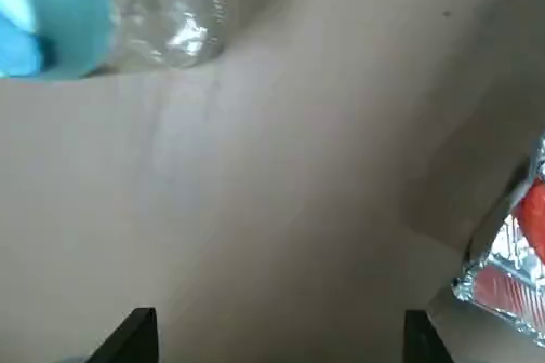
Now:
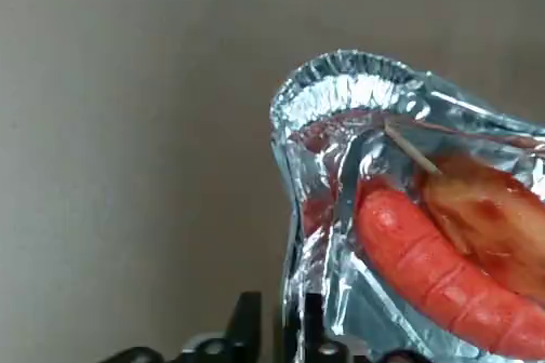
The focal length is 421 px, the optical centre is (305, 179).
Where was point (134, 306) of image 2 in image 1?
[395, 188]
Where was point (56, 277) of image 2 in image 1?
[367, 159]
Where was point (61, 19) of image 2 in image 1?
[446, 48]
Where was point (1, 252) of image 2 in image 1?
[349, 136]
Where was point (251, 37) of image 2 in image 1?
[525, 94]
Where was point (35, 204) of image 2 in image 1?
[379, 122]
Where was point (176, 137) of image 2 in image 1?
[464, 122]
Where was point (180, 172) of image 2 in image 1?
[456, 137]
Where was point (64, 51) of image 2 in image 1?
[439, 62]
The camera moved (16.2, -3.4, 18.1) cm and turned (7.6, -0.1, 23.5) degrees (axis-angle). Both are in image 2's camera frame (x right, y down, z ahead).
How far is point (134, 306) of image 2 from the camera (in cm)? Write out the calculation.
Match in image 1: (395, 188)
Lens distortion: small
Corrected for the turn = (395, 188) rotated by (-7.6, 0.1, -23.5) degrees = (404, 206)
Disparity in x = 404 - 134 = 270 px
Pixels from centre = 404 - 305 = 99 px
Depth = (focal length * move right - pixels from centre * move ahead) / disparity = (421 * 16.2 - 99 * 18.1) / 270 = (6820.2 - 1791.9) / 270 = 5028.3 / 270 = 18.6 cm
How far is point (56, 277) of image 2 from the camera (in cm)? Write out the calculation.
Match in image 1: (367, 159)
Lens distortion: small
Corrected for the turn = (367, 159) rotated by (-7.6, 0.1, -23.5) degrees = (366, 190)
Disparity in x = 366 - 56 = 310 px
Pixels from centre = 366 - 305 = 61 px
Depth = (focal length * move right - pixels from centre * move ahead) / disparity = (421 * 16.2 - 61 * 18.1) / 310 = (6820.2 - 1104.1) / 310 = 5716.1 / 310 = 18.4 cm
